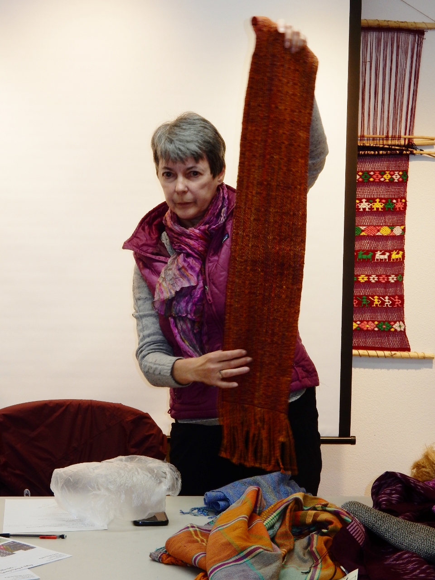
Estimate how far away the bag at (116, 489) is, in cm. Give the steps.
Edge pixels: (54, 497), (181, 480)
Real size ≈ 27.9 cm
Size in the image = sqrt((181 - 54)^2 + (497 - 480)^2) = 128 px
Focal length ≈ 1400 px
Depth = focal length * real size / size in the image = 1400 * 27.9 / 128 = 305.2 cm
